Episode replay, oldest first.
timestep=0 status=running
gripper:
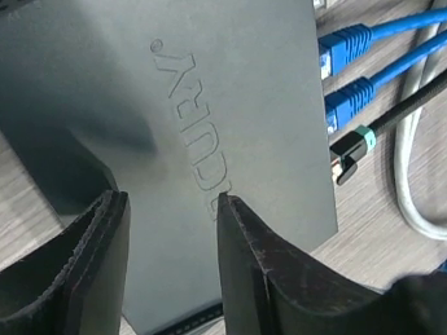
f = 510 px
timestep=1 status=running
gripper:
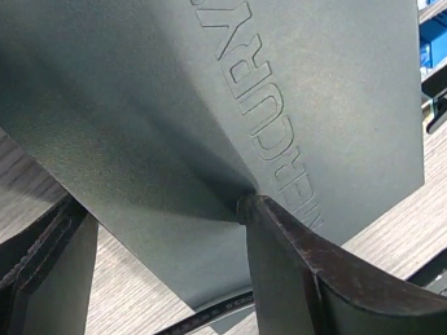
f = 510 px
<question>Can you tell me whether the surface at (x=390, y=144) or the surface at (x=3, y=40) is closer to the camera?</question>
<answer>The surface at (x=3, y=40) is nearer the lens.</answer>
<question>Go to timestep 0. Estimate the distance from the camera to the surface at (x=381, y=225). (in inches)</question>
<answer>The depth is 12.7 in.</answer>
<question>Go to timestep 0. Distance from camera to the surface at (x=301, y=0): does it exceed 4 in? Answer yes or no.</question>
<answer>yes</answer>
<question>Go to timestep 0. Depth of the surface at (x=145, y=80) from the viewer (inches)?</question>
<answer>The depth is 5.3 in.</answer>
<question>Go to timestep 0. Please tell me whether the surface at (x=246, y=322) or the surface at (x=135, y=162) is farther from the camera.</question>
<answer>That would be the surface at (x=135, y=162).</answer>
